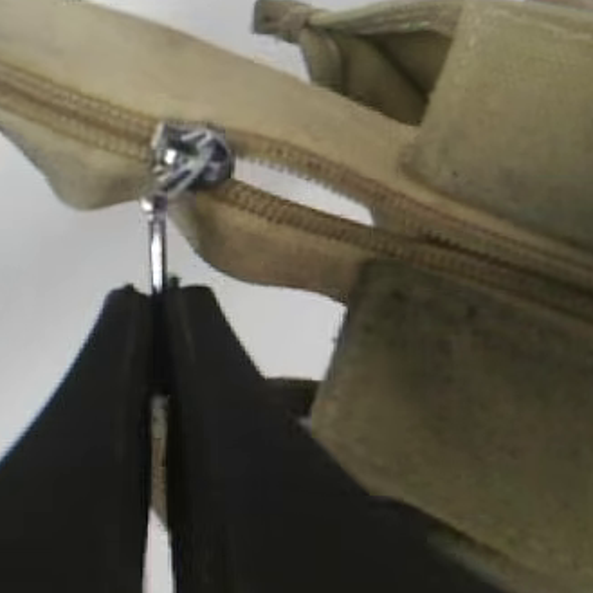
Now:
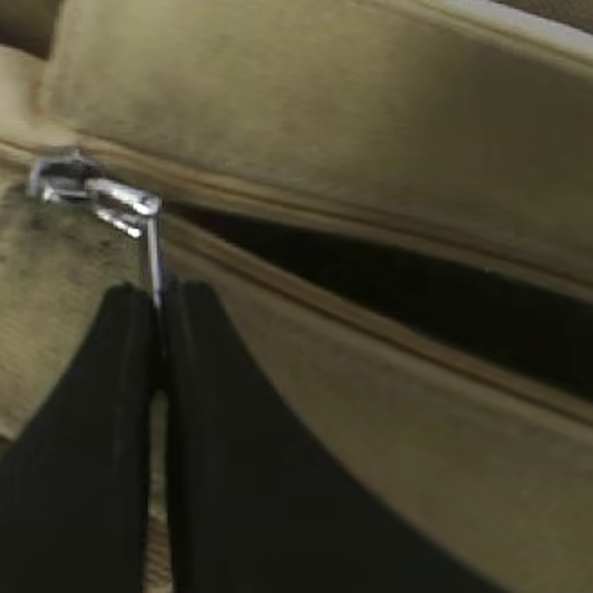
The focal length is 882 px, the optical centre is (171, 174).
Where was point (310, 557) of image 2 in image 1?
on the gripper
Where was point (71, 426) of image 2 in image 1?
on the gripper
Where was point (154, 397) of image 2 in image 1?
on the gripper
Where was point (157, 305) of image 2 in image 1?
on the gripper
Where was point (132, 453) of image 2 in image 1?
on the gripper
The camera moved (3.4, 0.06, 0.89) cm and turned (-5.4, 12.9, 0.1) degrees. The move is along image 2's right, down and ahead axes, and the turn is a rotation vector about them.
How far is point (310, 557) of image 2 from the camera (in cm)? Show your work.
Match in image 1: it moves with the camera, so can't triangulate
Depth ≈ 6.4 cm
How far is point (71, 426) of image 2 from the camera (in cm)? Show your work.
Match in image 1: it moves with the camera, so can't triangulate
Depth ≈ 8.5 cm
